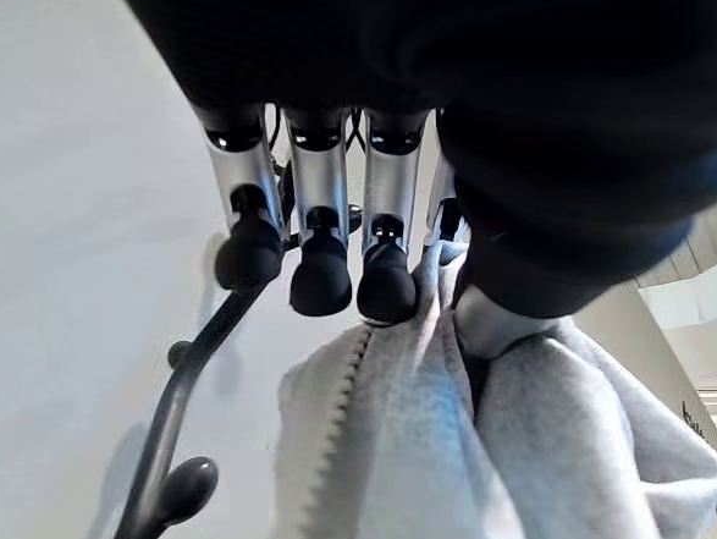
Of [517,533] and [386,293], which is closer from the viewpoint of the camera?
[517,533]

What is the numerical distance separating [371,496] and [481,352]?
1.77 inches

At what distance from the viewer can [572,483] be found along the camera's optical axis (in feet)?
0.230

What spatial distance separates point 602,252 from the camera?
0.228 ft

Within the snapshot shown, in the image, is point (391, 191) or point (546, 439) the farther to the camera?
point (391, 191)

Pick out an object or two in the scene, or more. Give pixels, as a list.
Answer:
- peg (189, 489)

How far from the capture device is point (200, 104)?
0.083m

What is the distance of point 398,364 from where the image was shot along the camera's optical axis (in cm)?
9.4

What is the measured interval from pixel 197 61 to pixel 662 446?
0.128 meters

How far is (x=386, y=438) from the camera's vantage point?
0.083 meters

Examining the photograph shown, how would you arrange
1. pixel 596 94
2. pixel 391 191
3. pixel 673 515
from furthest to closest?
pixel 391 191
pixel 673 515
pixel 596 94

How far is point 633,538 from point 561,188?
60mm

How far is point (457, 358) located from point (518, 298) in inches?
0.84

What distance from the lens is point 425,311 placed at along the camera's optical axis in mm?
103

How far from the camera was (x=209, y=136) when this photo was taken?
11.3 cm

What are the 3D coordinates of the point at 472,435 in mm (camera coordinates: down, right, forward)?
(35, 24, 79)

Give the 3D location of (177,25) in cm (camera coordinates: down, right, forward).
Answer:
(-4.1, -3.1, 6.8)

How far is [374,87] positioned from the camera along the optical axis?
74mm
